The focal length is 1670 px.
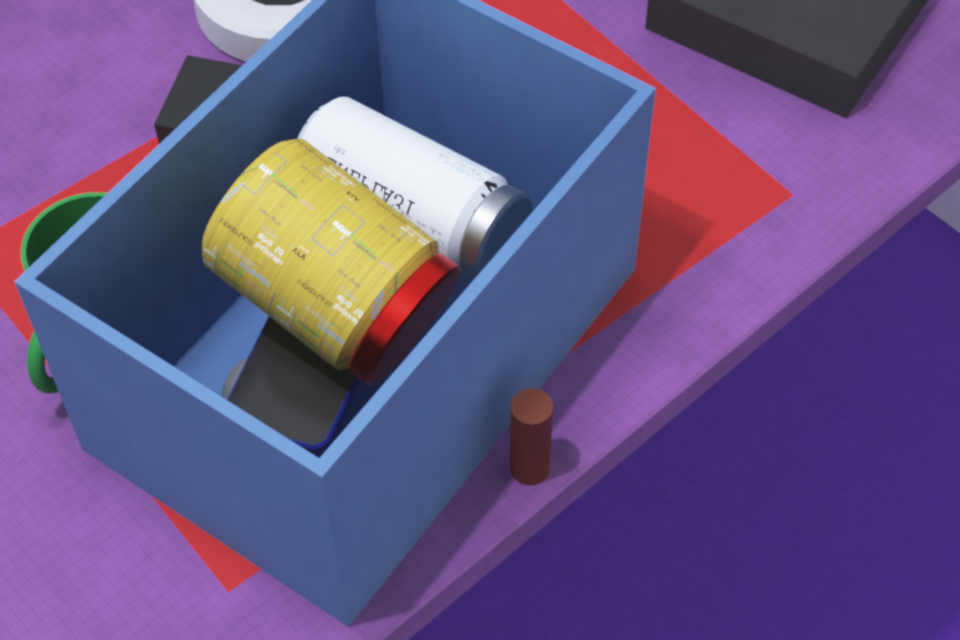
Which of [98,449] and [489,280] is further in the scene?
[98,449]

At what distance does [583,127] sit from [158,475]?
1.039 feet

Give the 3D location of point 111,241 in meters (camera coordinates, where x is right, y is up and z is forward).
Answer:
(-0.198, 0.042, 0.898)

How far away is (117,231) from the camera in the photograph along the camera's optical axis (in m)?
0.898

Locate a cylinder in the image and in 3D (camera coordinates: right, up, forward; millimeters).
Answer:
[530, 436], at (28, -65, 930)

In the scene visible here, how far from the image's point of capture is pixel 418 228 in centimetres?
89.7

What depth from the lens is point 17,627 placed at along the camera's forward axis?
0.928m

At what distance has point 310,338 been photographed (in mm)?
884

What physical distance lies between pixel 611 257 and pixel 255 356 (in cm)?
22.4

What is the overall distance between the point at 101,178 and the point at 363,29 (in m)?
0.219

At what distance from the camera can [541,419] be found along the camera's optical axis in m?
0.921

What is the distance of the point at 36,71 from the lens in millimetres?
1167

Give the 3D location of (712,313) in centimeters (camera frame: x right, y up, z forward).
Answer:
(14.6, 0.4, 104.5)

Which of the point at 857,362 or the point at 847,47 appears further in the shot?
the point at 857,362

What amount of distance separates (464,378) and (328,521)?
11.6 centimetres

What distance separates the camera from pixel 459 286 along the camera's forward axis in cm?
105.5

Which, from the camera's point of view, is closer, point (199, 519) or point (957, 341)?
point (199, 519)

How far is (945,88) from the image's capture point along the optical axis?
1151mm
